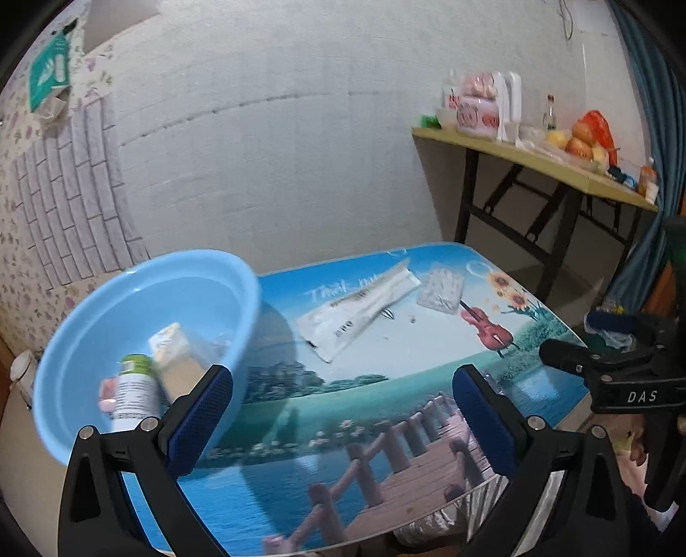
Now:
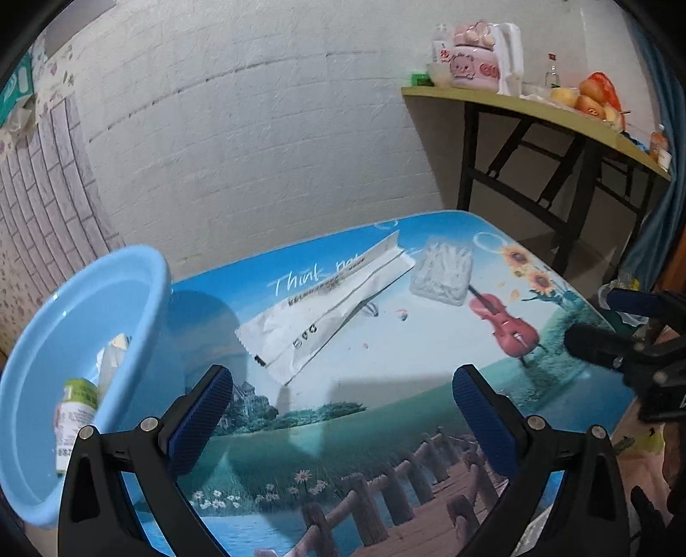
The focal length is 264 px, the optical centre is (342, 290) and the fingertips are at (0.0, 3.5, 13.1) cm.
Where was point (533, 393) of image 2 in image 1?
[507, 374]
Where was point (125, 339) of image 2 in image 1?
[180, 327]
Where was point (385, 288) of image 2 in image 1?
[399, 300]
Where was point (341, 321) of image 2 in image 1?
[369, 320]
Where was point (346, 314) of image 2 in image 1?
[372, 316]
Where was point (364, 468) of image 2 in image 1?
[390, 417]
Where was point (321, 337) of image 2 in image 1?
[355, 330]
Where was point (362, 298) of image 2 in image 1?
[383, 306]
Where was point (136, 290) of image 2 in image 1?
[204, 285]
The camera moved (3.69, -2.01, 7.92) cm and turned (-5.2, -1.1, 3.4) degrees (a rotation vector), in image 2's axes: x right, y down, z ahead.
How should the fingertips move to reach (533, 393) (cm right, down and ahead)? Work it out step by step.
In image 1: (507, 374)
Lens distortion: too large to triangulate
Depth by eye ≈ 14.5 cm
Right of the camera ≈ 14.0 cm
Down from the camera ≈ 7.6 cm
From the fingertips = (right, down, depth) - fingertips = (14.0, 7.6, 14.5) - (0.0, 3.5, 13.1) = (14.0, 4.1, 1.4) cm
Between the fingers? no
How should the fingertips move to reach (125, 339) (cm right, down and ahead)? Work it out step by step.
In image 1: (180, 327)
Lens distortion: too large to triangulate
Depth by eye ≈ 19.4 cm
Right of the camera ≈ -21.8 cm
Down from the camera ≈ 5.0 cm
From the fingertips = (right, down, depth) - fingertips = (-21.8, 5.0, 19.4) - (0.0, 3.5, 13.1) = (-21.8, 1.5, 6.3) cm
Between the fingers? no
